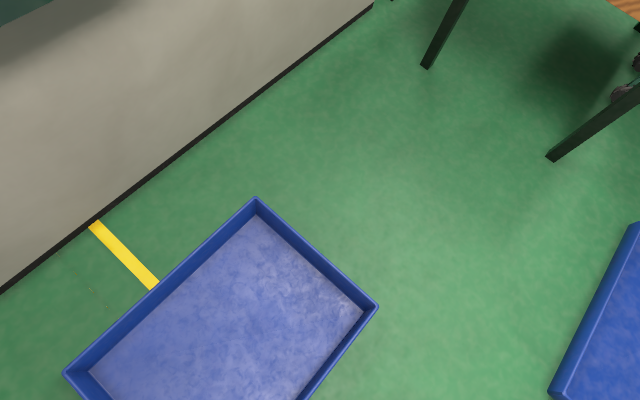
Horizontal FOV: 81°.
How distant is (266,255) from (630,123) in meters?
2.327

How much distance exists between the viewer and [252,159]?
1.842m

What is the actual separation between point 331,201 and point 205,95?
2.427 ft

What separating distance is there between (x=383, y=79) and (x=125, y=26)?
4.677ft

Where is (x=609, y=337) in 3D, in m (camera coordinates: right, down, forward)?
(1.316, 0.625, 1.711)

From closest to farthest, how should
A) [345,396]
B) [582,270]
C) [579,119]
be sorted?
[345,396], [582,270], [579,119]

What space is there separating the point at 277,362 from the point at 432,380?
0.643 metres

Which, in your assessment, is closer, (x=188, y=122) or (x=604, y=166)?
(x=188, y=122)

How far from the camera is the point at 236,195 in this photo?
1756mm

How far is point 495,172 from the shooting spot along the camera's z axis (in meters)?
2.007

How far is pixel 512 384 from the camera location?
1586mm

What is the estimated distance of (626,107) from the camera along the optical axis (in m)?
1.651

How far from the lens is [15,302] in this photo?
57.35 inches

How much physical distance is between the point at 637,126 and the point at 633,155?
0.776ft

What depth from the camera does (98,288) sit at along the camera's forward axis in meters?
1.517

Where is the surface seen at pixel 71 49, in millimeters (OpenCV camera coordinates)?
(-672, -407, 1017)

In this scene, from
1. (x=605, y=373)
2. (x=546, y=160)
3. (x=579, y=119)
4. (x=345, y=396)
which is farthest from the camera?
(x=579, y=119)

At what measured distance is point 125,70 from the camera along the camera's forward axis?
1204 mm

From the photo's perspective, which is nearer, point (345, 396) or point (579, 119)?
point (345, 396)

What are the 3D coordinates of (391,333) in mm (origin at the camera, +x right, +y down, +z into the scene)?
(304, 568, 1602)

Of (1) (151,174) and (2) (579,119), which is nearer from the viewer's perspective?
(1) (151,174)

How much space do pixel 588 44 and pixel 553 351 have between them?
2.069 metres

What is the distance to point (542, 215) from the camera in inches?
76.37
